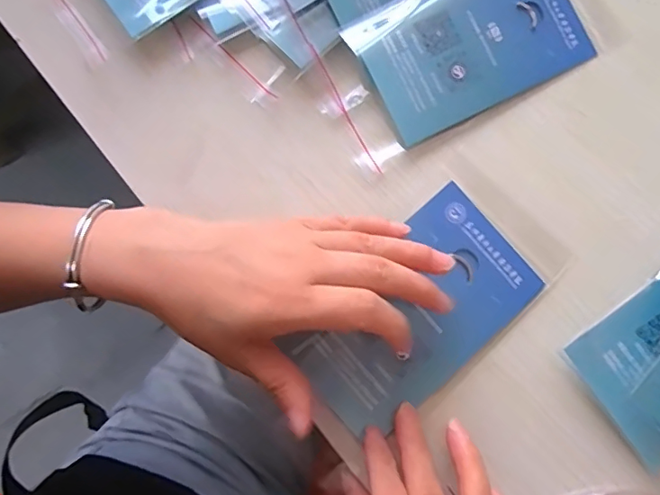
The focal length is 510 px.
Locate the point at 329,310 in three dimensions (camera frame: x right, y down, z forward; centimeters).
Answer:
(0.0, 2.8, 23.0)

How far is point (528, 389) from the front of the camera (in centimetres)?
28.4

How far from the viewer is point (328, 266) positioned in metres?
0.243

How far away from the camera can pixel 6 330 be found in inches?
41.63

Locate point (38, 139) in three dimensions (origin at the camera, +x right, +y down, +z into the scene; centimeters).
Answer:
(-60.9, -22.6, 108.6)

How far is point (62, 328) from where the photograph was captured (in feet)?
3.613

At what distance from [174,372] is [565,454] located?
36.5 centimetres

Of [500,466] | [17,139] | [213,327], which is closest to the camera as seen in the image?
[213,327]

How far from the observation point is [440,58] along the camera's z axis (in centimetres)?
30.4

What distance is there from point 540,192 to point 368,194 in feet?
0.337

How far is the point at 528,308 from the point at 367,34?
187mm

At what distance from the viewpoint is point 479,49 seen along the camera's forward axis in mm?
304

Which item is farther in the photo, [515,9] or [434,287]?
[515,9]

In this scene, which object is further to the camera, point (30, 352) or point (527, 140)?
point (30, 352)

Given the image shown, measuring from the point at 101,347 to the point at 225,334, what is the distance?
1.009m

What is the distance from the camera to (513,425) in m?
0.281

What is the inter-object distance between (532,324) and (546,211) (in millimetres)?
67

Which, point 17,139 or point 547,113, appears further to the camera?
point 17,139

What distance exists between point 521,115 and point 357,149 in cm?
10.3

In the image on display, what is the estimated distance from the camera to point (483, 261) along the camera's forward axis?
0.288 m

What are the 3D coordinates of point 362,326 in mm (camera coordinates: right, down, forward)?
(15, 36, 232)

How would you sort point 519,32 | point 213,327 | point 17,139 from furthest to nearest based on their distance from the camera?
point 17,139 > point 519,32 > point 213,327

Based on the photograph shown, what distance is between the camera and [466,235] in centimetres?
28.8
